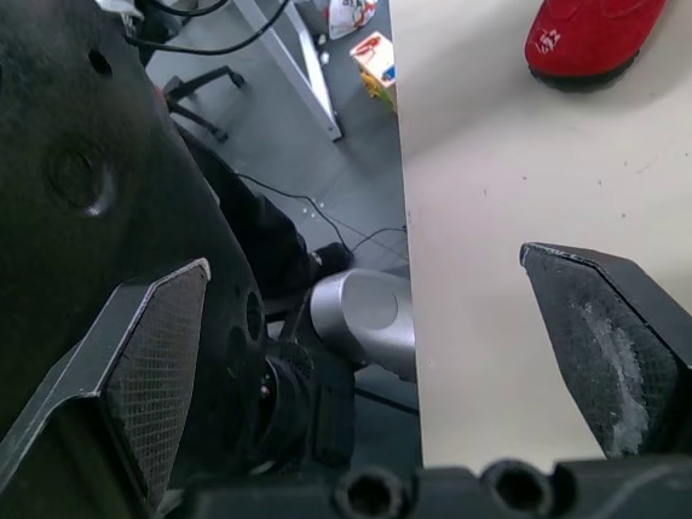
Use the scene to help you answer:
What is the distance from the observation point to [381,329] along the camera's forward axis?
0.45 meters

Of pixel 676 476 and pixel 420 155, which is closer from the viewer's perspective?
pixel 676 476

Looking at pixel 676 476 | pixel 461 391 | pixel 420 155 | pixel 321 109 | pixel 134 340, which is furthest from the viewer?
pixel 321 109

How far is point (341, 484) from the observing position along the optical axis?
5.1 cm

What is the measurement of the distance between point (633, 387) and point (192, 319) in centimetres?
7.9

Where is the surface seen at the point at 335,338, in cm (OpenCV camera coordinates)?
(-0.9, 7.1, 42.9)

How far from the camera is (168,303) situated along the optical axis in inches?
3.33

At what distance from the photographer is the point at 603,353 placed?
0.251ft

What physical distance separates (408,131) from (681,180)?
0.605 feet

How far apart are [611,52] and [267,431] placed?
1.041 feet

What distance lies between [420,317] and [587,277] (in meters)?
0.20

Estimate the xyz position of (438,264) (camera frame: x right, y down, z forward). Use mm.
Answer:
(58, 3, 296)

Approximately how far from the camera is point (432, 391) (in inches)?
10.16

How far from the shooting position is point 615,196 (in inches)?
10.34

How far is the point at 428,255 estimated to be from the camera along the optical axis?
30.2 cm

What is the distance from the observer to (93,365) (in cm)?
6.4

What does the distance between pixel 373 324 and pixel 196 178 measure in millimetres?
252

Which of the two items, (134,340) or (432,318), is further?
(432,318)

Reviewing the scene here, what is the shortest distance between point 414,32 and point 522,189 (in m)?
0.21

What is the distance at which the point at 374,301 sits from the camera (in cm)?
45.2

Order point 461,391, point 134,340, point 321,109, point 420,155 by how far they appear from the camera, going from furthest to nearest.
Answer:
point 321,109
point 420,155
point 461,391
point 134,340

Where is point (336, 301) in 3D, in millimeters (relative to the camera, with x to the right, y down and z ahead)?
(-8, 38, 426)

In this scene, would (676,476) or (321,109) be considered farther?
(321,109)
